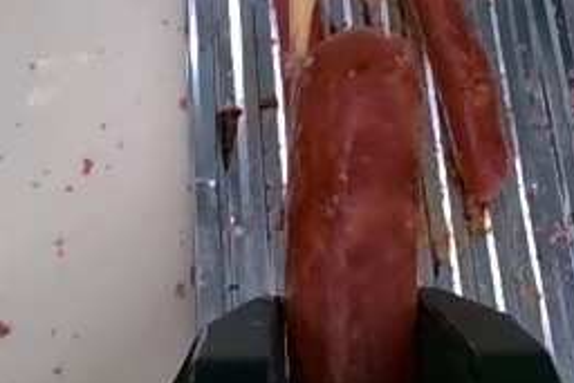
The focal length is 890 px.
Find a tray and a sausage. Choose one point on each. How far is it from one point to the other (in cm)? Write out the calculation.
Tray: at (561, 258), depth ~ 27.2 cm
Sausage: at (447, 34), depth ~ 28.1 cm
Offset in the image plane ~ 7.8 cm
Depth offset = 28.1 - 27.2 = 0.9 cm
Straight-line distance = sqrt(offset in the image plane**2 + depth offset**2) = sqrt(7.8**2 + 0.9**2) = 7.9 cm
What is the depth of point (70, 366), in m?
0.27
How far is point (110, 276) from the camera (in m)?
0.28
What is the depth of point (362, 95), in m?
0.10
